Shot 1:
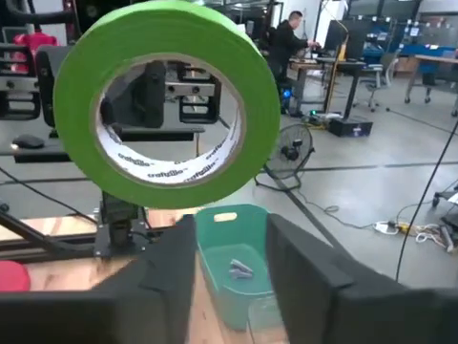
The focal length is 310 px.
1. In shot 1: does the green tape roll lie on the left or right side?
Left
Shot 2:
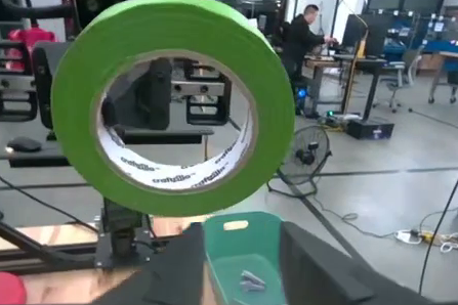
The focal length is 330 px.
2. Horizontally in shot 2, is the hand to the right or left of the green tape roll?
Right
